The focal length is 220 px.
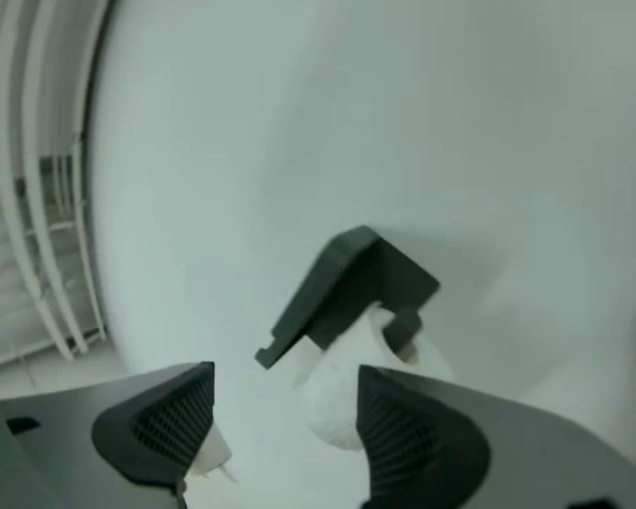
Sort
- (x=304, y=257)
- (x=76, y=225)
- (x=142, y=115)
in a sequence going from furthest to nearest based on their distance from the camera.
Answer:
(x=76, y=225)
(x=142, y=115)
(x=304, y=257)

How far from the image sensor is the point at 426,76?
16.3 centimetres

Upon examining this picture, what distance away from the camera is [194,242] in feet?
1.273

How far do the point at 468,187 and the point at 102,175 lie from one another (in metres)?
1.242

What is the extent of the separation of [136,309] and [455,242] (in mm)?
1084

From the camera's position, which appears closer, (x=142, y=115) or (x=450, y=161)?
(x=450, y=161)

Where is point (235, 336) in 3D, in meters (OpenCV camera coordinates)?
(-0.157, 0.161, 0.392)

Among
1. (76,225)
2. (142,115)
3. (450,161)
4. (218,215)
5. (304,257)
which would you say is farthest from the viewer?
(76,225)

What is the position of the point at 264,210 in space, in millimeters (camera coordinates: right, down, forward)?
(-71, -60, 287)

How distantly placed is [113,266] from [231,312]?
98.2 cm

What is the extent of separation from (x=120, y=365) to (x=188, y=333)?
6.655 feet

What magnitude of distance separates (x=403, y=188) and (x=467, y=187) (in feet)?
0.190

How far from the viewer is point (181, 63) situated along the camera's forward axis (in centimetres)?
29.8

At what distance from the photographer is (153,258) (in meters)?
0.513

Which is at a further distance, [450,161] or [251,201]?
[251,201]

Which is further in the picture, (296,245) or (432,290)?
(296,245)

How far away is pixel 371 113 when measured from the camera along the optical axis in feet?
0.643

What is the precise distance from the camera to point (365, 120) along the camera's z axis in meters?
0.201

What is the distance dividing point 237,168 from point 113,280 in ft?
3.913

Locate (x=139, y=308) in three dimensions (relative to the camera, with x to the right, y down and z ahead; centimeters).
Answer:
(-72.0, 22.6, 70.2)

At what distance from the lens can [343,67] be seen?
192 mm

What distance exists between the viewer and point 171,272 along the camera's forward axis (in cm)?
47.1

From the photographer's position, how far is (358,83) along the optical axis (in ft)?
0.630
